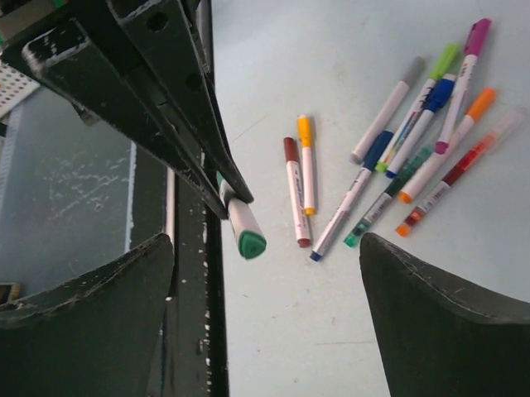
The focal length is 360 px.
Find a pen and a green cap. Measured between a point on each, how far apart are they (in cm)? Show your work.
Pen: pixel (513, 117), depth ≈ 29.4 cm
Green cap: pixel (443, 62), depth ≈ 33.1 cm
Offset in the image plane ≈ 7.3 cm
Depth offset = 33.1 − 29.4 = 3.7 cm
Straight-line distance = √(offset in the image plane² + depth offset²) = √(7.3² + 3.7²) = 8.2 cm
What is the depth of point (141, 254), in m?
0.12
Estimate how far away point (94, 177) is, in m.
0.54
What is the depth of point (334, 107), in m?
0.39
